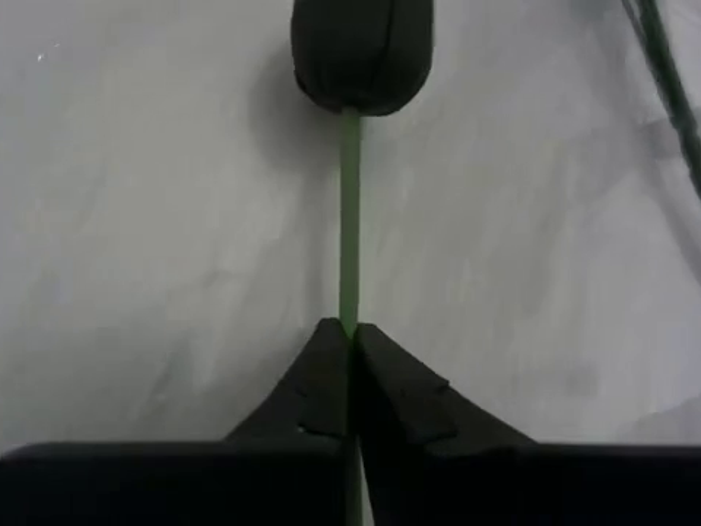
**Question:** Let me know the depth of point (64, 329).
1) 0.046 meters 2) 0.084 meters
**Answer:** 2)

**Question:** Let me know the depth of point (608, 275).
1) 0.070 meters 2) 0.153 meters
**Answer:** 2)

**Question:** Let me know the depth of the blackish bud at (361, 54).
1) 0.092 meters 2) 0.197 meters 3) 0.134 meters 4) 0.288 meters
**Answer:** 1)

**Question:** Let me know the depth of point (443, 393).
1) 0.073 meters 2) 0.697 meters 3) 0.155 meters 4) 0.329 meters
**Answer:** 1)

